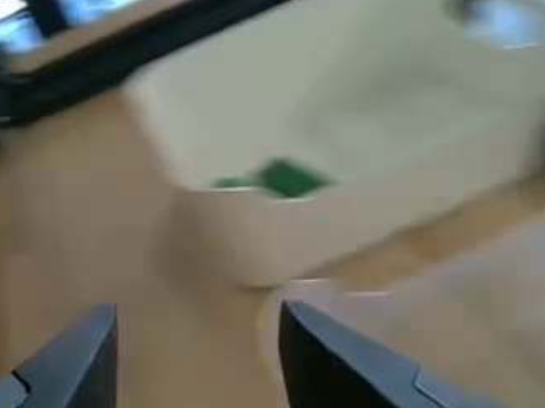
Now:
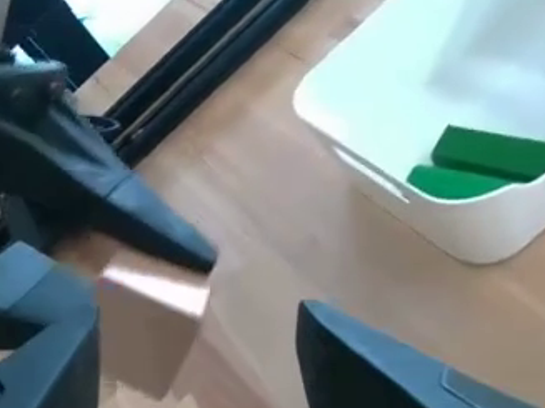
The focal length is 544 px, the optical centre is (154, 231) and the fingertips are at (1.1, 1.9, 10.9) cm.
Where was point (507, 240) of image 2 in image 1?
[255, 260]
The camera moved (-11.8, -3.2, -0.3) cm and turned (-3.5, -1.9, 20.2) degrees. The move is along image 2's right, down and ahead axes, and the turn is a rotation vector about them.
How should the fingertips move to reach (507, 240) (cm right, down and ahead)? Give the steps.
Same point in image 1: (255, 260)
Lens distortion: small
Corrected for the turn = (255, 260) rotated by (3.5, 1.9, -20.2) degrees = (272, 187)
Shift in x = 272 - 507 = -235 px
Pixels from centre = 272 - 154 = 118 px
Depth = (focal length · move right - pixels from centre · move ahead) / shift = (544 · (-11.8) - 118 · (-0.3)) / (-235) = (-6419.2 - (-35.4)) / (-235) = -6383.8 / (-235) = 27.2 cm
Right of the camera ≈ 17.9 cm
Down from the camera ≈ 0.5 cm
From the fingertips = (right, down, depth) - fingertips = (17.9, 0.5, 27.2) - (1.1, 1.9, 10.9) = (16.8, -1.4, 16.3) cm
Would the fingertips close on that exact spot? no
